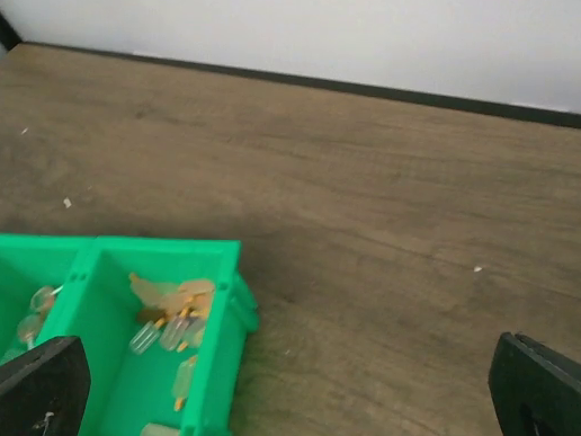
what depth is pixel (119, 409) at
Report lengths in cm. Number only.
33.8
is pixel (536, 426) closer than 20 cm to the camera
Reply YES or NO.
YES
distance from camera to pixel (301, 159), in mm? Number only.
450
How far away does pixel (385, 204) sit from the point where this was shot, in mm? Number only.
397
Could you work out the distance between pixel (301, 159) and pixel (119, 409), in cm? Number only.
27.5
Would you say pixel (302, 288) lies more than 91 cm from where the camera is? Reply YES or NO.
NO
